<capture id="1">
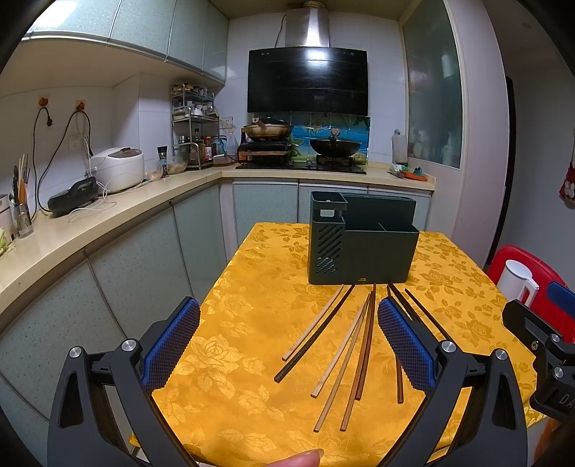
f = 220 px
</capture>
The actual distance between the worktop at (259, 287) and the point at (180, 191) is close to 62.0 centimetres.
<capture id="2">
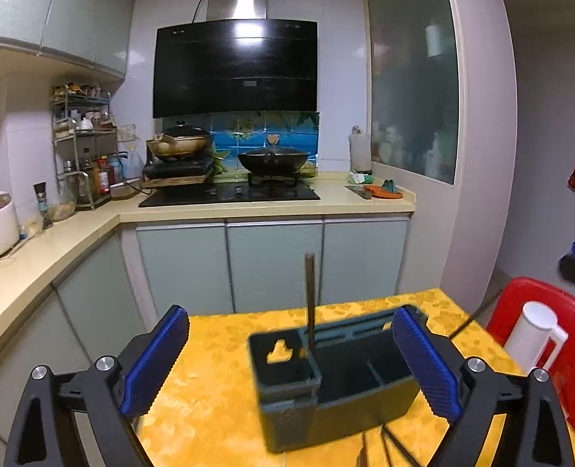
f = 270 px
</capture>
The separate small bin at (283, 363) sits 27.9 centimetres from the camera.
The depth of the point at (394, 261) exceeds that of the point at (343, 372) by 84.1 centimetres.
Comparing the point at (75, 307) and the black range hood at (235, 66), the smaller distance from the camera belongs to the point at (75, 307).
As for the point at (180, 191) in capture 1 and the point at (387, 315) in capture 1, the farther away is the point at (180, 191) in capture 1.
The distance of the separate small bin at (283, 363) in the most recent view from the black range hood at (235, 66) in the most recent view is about 131.2 centimetres.
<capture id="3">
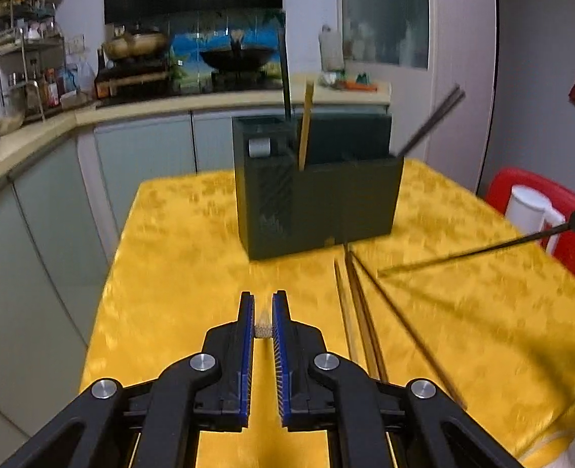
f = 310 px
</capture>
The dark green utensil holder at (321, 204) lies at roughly 36.7 centimetres from the camera.
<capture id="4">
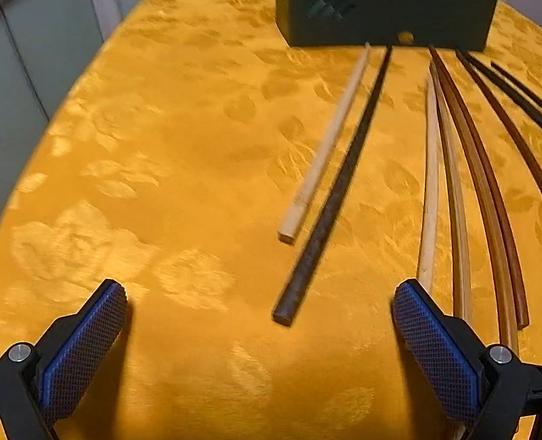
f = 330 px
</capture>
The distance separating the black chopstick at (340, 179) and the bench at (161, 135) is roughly 10.3 centimetres.
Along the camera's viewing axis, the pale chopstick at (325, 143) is 17.1 centimetres out.
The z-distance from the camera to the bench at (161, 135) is 18.1 centimetres.
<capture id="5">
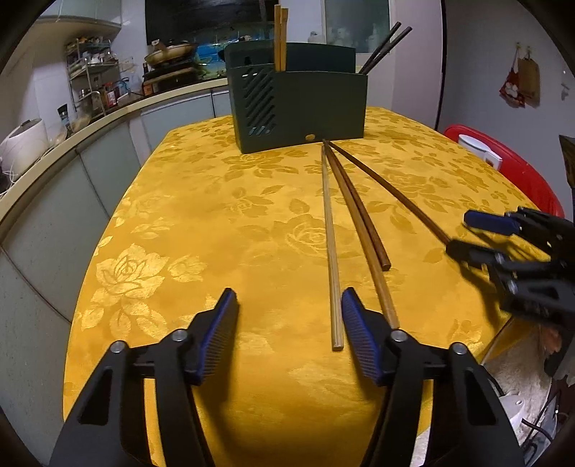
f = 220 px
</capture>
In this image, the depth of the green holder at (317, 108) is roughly 28.0 centimetres.
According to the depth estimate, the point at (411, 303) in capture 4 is 10.1 centimetres from the camera.
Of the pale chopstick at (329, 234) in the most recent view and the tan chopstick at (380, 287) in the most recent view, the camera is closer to the tan chopstick.
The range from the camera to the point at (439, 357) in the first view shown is 6.0 centimetres.
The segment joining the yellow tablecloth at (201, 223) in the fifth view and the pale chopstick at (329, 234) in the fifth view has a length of 11.0 centimetres.
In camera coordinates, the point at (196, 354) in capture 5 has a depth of 6.6 centimetres.
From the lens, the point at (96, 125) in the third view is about 90.8 centimetres away.
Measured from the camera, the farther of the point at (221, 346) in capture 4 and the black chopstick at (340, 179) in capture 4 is the black chopstick at (340, 179) in capture 4.
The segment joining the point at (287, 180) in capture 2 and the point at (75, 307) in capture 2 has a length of 103.4 centimetres.
